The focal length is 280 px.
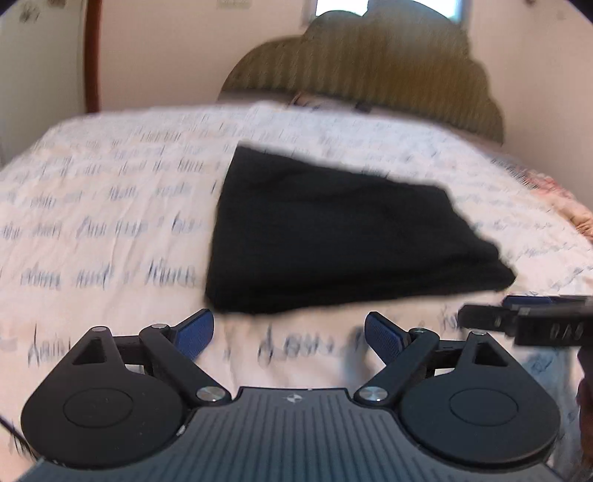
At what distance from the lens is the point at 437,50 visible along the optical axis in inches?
43.81

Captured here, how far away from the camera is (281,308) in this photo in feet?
0.521

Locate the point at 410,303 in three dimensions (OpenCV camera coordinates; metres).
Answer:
(0.085, 0.035, 0.177)

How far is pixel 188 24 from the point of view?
3.119 ft

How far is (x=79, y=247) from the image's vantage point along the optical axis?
180 mm

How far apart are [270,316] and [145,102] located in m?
1.490

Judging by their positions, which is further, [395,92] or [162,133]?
[395,92]

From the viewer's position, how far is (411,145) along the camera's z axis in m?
0.503

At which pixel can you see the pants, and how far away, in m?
(334,237), 0.199 m

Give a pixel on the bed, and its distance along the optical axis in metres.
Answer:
(111, 208), 0.226 metres

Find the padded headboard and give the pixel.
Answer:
(371, 71)

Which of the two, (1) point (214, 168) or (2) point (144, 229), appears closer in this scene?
(2) point (144, 229)

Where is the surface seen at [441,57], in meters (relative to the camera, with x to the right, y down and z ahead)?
(0.907, -1.153, 1.140)

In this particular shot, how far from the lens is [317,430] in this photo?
1.97 inches

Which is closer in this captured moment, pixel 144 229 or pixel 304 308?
pixel 304 308

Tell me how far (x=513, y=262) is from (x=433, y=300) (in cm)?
15.2

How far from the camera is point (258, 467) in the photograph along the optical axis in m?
0.040

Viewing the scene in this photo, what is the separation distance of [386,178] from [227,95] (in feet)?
3.992

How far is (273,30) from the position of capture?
1.042m

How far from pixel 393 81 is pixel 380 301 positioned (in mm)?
1511
